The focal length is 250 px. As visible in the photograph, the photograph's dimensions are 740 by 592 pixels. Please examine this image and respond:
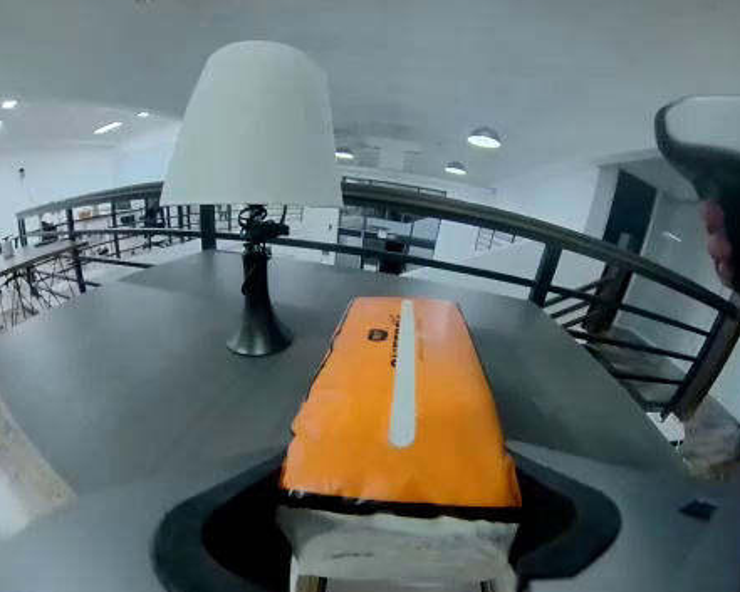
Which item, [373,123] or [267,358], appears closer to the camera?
[267,358]

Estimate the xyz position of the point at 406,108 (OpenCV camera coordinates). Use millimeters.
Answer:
(634, -3655, 4312)

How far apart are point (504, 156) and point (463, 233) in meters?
2.248

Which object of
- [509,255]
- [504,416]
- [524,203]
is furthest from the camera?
[524,203]

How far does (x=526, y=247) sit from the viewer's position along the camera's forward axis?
6.505ft

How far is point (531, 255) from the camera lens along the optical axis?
1950 millimetres

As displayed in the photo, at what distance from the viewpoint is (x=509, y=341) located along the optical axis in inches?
18.23

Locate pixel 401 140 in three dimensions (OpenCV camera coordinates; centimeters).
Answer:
(66.1, -357.5, 531.4)

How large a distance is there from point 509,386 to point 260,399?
1.076ft

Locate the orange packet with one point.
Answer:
(401, 394)

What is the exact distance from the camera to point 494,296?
0.763m

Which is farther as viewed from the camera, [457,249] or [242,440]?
[457,249]

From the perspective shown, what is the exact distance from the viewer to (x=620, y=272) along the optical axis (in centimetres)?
176.1

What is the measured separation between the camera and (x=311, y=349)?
36.2 cm

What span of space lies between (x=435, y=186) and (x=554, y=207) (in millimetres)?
3306

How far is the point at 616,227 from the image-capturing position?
255.7cm

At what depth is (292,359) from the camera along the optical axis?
0.334 m

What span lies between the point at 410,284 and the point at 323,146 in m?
0.557

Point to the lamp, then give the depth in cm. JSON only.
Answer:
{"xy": [255, 128], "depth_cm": 20.0}
